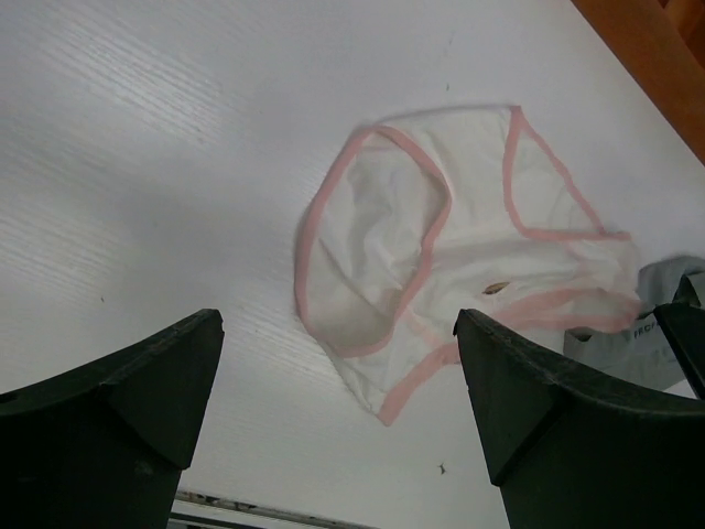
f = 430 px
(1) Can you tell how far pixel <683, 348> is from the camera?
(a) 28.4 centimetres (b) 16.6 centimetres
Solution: (a)
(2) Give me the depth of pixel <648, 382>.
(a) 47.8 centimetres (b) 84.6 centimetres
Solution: (a)
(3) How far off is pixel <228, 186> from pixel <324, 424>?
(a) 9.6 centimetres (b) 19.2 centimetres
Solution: (b)
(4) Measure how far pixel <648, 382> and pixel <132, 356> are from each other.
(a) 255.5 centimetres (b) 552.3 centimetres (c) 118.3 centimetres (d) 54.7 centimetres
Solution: (d)
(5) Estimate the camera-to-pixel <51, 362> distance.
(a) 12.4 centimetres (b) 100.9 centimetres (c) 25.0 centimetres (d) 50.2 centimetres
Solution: (c)
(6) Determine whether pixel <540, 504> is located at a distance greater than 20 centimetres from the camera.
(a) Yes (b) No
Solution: (b)
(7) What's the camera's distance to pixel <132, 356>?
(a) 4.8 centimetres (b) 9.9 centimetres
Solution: (b)
